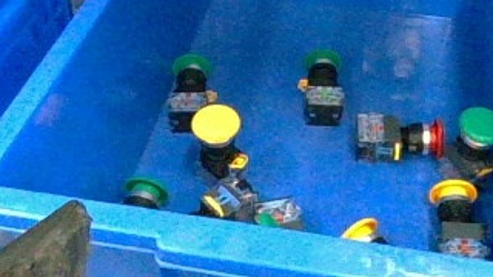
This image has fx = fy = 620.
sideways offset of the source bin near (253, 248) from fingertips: Left: 2 centimetres.
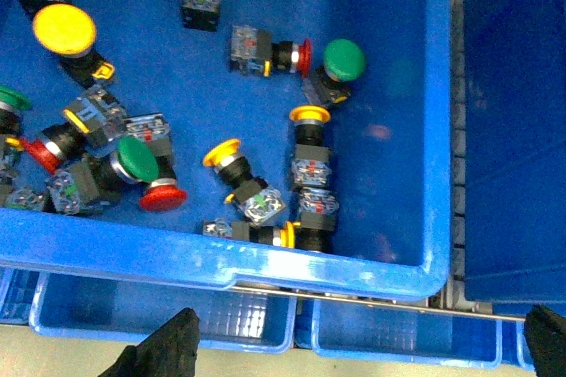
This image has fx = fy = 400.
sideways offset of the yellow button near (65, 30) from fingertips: Left: 19 centimetres.
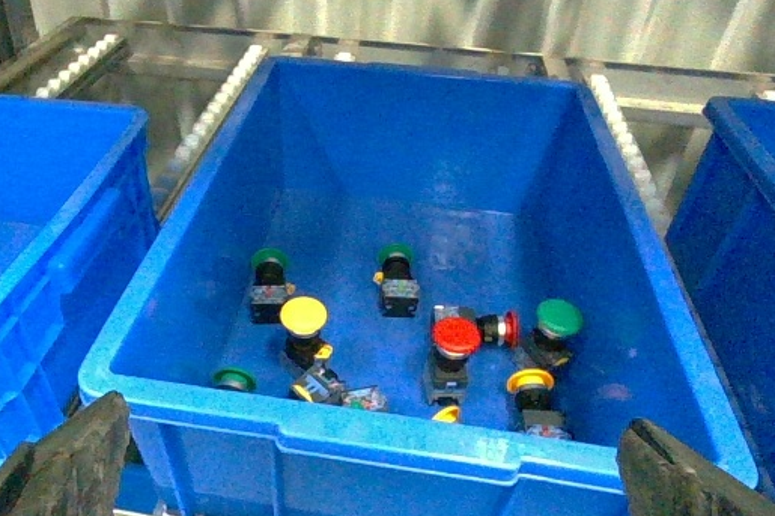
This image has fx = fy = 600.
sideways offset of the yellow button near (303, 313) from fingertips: Left: 2 centimetres.
